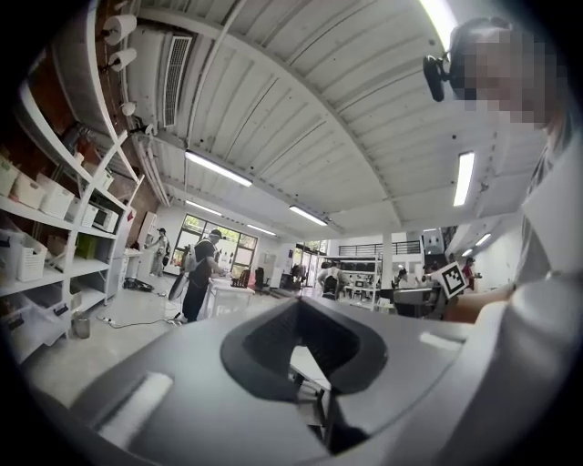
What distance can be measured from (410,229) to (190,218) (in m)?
7.383

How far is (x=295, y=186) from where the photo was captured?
2.828 meters

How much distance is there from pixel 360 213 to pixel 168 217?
21.523ft

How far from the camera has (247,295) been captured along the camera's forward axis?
195.9 centimetres

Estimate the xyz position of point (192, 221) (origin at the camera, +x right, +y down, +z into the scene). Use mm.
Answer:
(-3987, -383, 4654)

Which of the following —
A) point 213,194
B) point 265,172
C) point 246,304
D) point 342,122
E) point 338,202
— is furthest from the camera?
point 213,194

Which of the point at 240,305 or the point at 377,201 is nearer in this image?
the point at 240,305

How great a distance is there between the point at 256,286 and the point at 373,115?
235.52 inches

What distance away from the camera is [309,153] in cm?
195.3

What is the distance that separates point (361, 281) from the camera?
11.161 feet

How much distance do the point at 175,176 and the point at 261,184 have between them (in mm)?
2653

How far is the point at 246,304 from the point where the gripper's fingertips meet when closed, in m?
2.258

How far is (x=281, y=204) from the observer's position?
12.143ft

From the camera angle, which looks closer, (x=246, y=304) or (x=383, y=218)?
(x=246, y=304)

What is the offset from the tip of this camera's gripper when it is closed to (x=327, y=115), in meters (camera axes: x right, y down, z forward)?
(0.330, -1.251, 1.030)

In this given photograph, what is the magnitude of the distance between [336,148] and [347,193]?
3.788 feet

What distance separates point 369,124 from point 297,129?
0.917 metres

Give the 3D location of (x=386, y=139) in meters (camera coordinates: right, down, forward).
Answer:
(1.203, -1.201, 1.395)

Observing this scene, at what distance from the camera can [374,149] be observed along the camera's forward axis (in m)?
1.602

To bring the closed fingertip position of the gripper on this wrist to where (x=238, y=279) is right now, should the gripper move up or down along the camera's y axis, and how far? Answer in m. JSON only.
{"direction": "down", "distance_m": 0.738}

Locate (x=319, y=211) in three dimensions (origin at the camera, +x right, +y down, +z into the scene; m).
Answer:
(0.690, -0.552, 3.760)

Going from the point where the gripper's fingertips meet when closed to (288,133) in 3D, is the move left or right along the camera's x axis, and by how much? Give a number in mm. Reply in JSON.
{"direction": "left", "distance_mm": 94}

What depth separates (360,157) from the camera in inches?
61.65

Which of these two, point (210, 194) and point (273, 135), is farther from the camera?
point (210, 194)

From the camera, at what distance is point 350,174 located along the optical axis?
2.201m

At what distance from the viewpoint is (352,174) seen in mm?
2182

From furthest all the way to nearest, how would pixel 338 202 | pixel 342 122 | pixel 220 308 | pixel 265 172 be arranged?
pixel 338 202 > pixel 265 172 > pixel 220 308 > pixel 342 122
